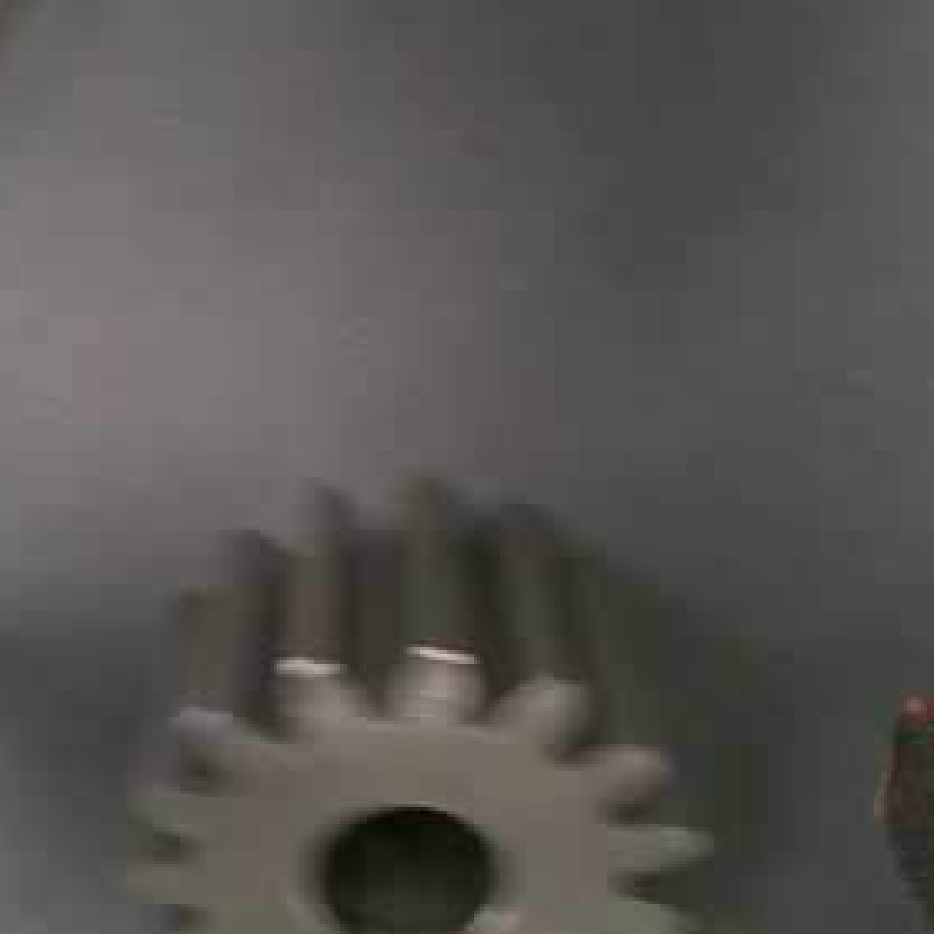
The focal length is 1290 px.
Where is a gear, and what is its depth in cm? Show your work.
Position in the image: (408, 858)
Edges: (186, 687), (683, 863)
Apparent size = √((683 − 186)² + (863 − 687)²) = 527 px
Physical size ≈ 3.6 cm
Depth = focal length × physical size ÷ apparent size = 1290 × 3.6 ÷ 527 = 8.8 cm
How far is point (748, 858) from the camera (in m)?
0.125
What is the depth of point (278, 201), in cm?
9.7
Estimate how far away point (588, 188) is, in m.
0.096
